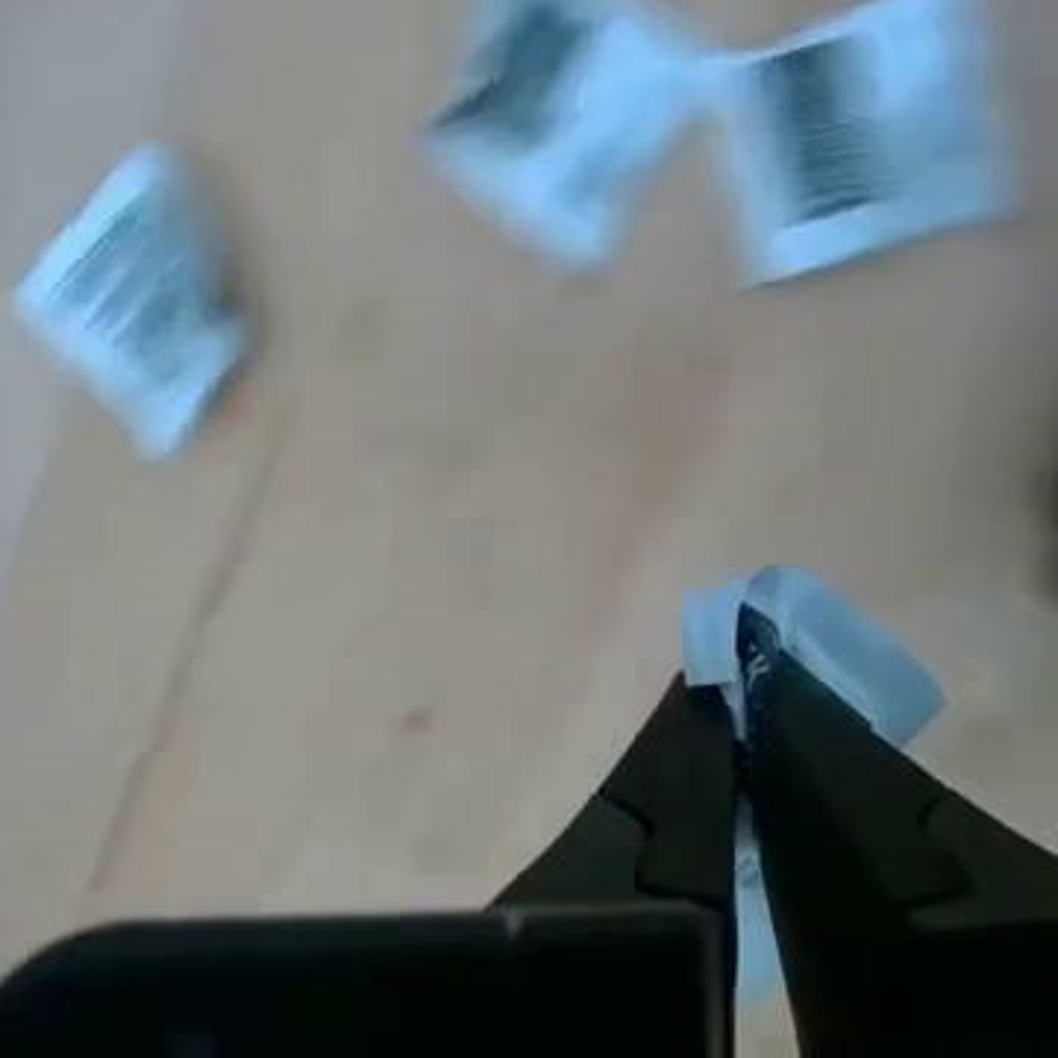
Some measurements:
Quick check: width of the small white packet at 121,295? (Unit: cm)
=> The small white packet at 121,295: about 5.1 centimeters.
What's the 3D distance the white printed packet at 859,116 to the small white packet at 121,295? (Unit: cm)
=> Estimated: 16.9 centimeters.
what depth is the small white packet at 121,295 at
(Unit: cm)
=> It's roughly 21.4 centimeters from the lens.
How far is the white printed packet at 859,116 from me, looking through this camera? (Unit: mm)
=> About 204 millimeters from the camera.
